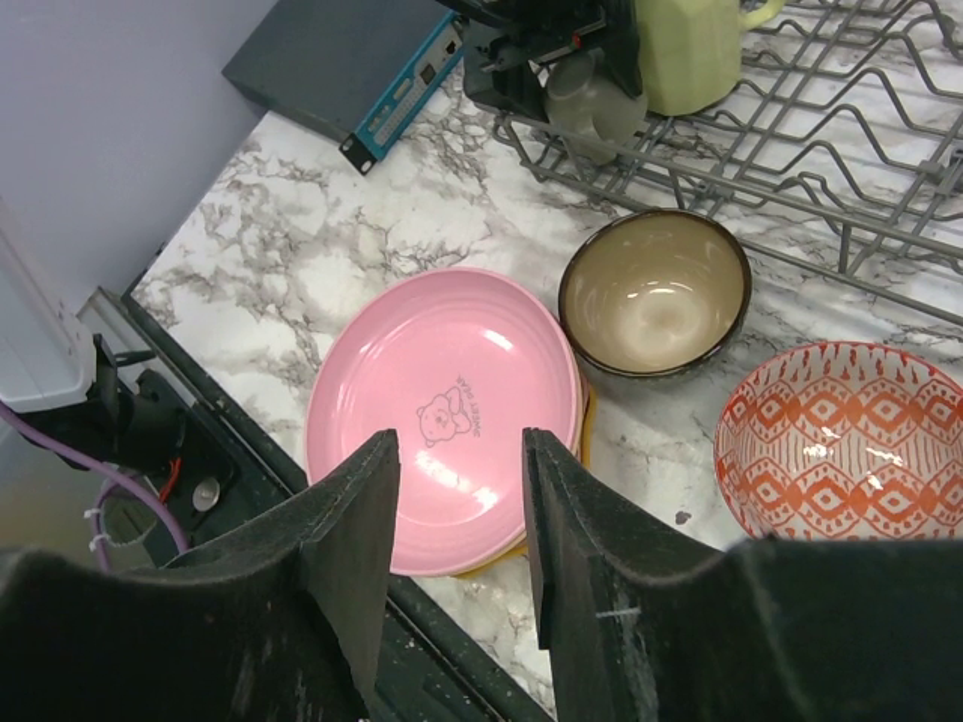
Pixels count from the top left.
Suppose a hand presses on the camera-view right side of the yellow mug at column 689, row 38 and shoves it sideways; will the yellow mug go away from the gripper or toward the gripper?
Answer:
Toward the gripper.
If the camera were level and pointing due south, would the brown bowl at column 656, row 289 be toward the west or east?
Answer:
West.
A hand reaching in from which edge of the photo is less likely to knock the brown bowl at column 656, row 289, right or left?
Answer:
Left.
